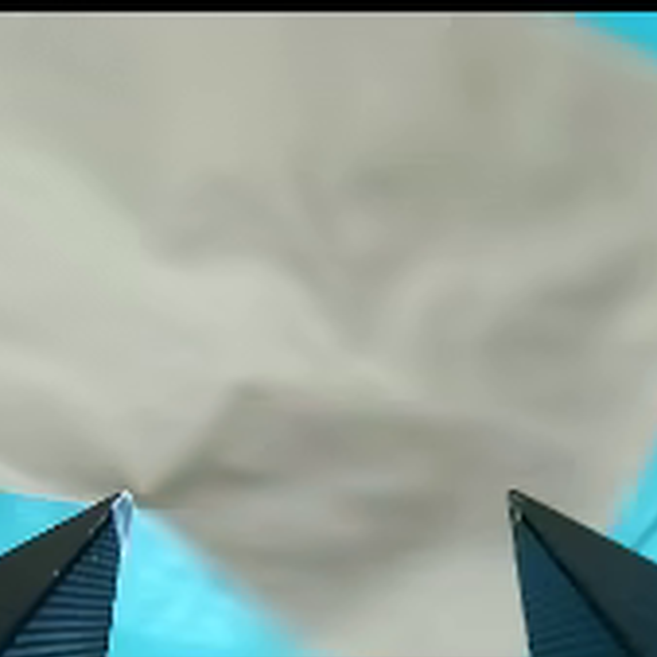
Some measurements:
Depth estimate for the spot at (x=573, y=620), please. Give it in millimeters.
150 millimeters
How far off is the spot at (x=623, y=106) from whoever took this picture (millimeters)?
320 millimeters
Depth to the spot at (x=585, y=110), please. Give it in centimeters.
32 centimeters
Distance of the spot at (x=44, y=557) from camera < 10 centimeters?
no
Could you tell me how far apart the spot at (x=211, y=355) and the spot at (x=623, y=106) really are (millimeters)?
169 millimeters
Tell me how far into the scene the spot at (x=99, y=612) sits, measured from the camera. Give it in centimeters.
15 centimeters
